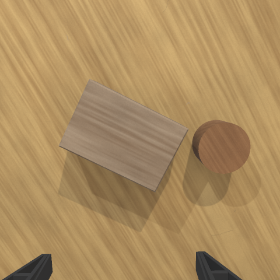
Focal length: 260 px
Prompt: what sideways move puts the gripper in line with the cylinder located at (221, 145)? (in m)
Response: Probably 0.067 m to the right.

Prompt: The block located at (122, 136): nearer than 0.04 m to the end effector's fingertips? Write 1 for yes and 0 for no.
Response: 0

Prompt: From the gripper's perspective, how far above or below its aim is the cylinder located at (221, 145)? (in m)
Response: You need 0.047 m up.

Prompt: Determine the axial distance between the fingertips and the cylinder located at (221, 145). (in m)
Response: Close to 0.067 m.

